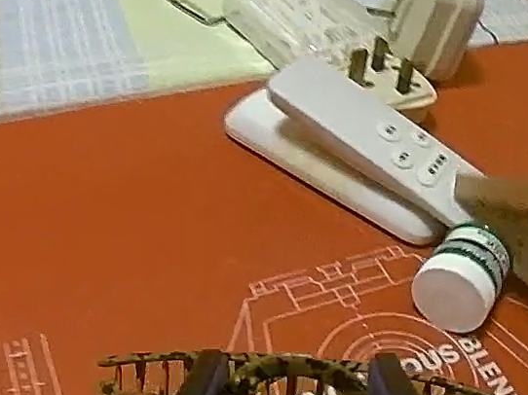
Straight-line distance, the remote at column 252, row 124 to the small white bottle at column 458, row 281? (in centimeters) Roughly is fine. approximately 13cm
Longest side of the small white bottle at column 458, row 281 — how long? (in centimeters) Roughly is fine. approximately 4cm
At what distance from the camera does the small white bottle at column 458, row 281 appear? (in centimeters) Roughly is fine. approximately 26cm
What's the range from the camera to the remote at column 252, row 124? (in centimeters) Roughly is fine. approximately 34cm
